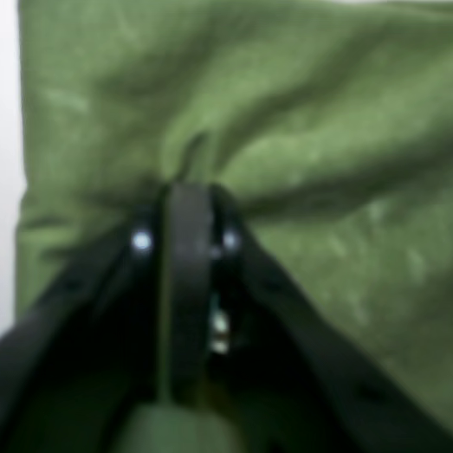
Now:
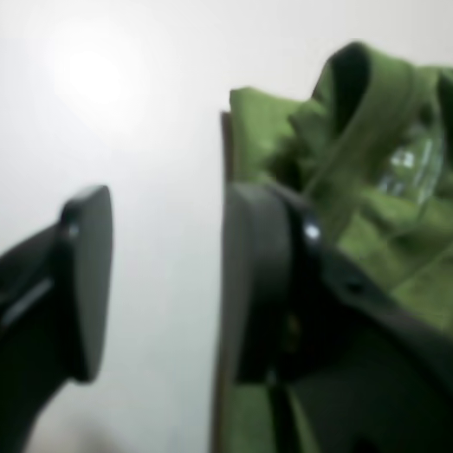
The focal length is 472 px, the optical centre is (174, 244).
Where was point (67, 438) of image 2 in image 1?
out of view
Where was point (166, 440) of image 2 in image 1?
out of view
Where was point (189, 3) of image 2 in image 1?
out of view
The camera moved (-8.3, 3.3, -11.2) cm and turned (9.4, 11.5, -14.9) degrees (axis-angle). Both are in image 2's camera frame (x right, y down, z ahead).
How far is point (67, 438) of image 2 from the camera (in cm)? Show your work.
Match in image 1: out of view, so can't triangulate
Depth by eye ≈ 18.2 cm
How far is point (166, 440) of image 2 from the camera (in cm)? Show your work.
Match in image 1: out of view, so can't triangulate
Depth by eye ≈ 19.3 cm
